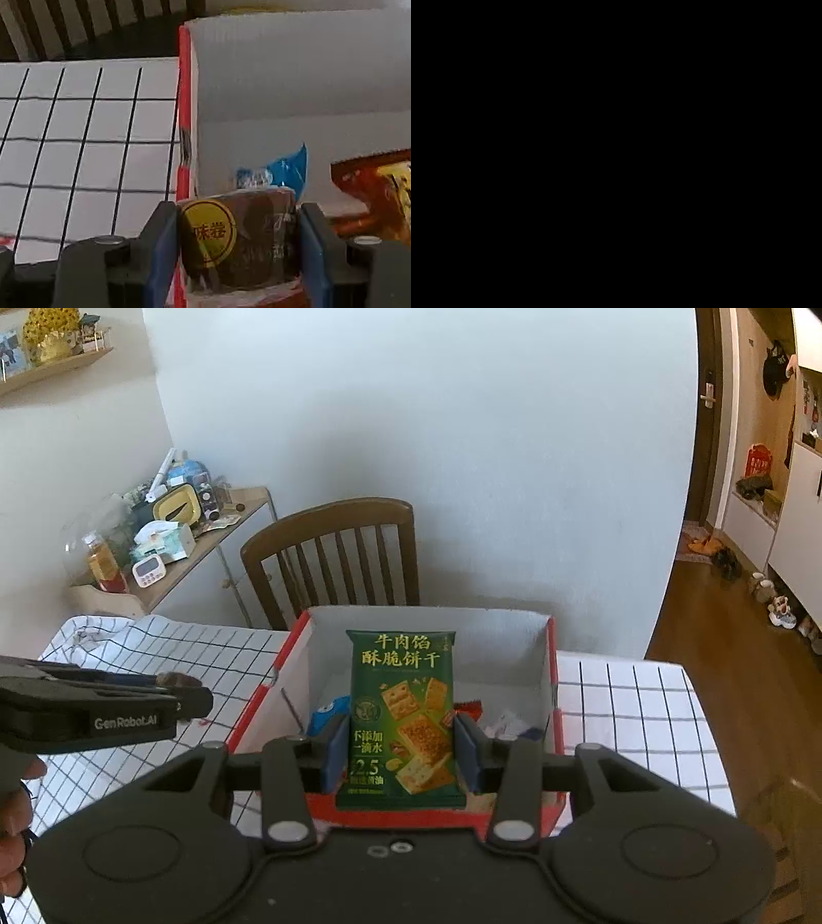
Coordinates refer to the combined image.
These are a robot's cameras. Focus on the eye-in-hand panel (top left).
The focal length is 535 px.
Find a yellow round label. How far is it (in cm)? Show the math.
Location: (210, 231)
Edge pixels: (203, 199), (223, 260)
Apparent size = sqrt((223 - 203)^2 + (260 - 199)^2) = 64 px
Real size ≈ 1.7 cm
Depth = focal length * real size / apparent size = 535 * 1.7 / 64 = 14.2 cm
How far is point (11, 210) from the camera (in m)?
0.398
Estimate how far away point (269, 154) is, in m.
0.433
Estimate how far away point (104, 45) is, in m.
1.013
